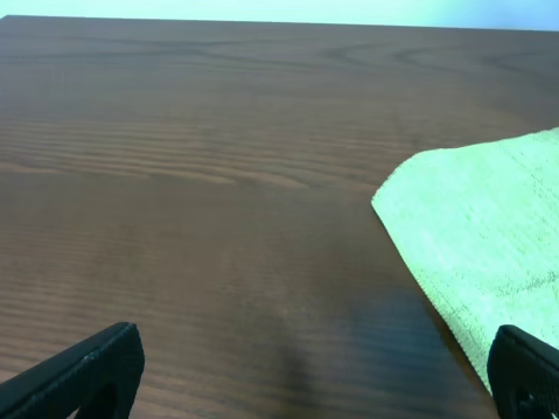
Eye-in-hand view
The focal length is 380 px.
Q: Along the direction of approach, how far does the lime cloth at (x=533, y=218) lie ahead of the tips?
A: 19 cm
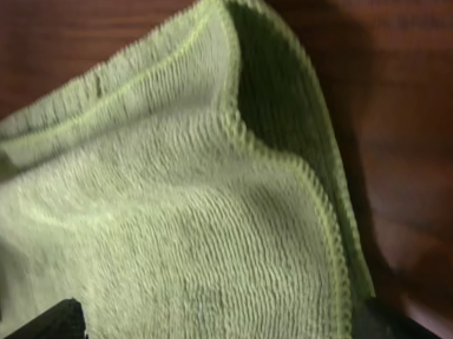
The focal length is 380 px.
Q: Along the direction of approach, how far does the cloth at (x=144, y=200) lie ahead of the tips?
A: 6 cm
